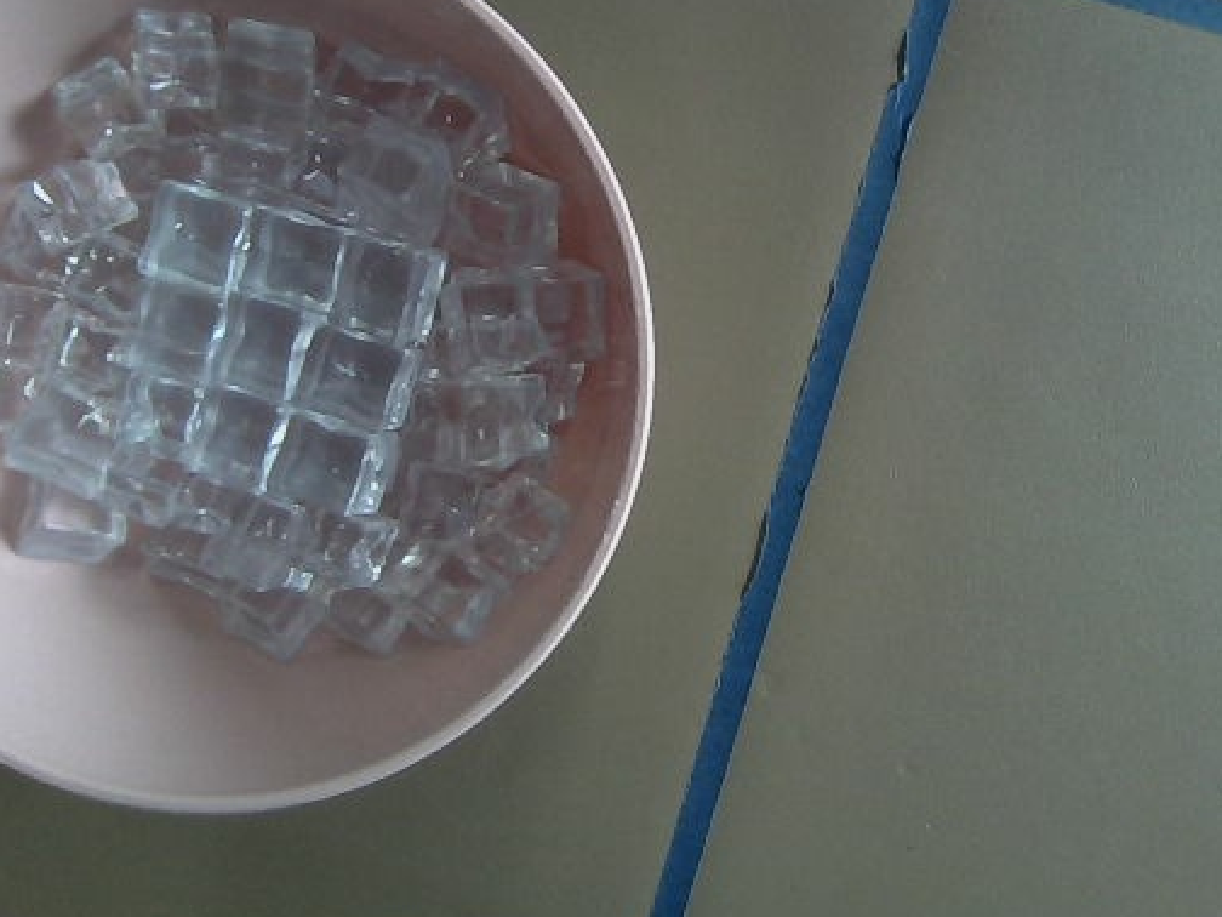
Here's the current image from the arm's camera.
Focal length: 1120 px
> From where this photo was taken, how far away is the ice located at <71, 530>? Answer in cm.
29.7 centimeters.
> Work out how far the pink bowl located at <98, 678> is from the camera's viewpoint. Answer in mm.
286 millimeters.
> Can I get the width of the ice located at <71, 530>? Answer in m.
0.018 meters.
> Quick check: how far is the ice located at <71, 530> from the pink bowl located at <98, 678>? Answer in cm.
4.0 centimeters.
